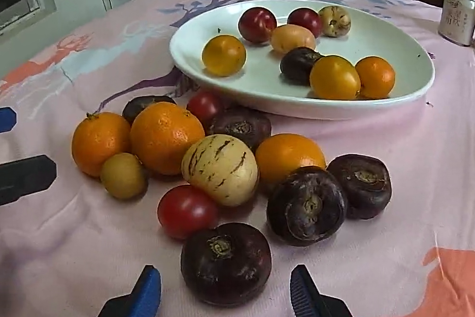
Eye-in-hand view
**Question:** Would choosing the orange fruit near column 164, row 129 be an error if the request was for whichever of the orange fruit near column 164, row 129 and the dark purple fruit near column 307, row 205 is further right in the image?
**Answer:** yes

**Question:** Taking horizontal pixel position as a number rising toward the right, does the dark purple fruit near column 307, row 205 score higher than the orange fruit near column 164, row 129?
**Answer:** yes

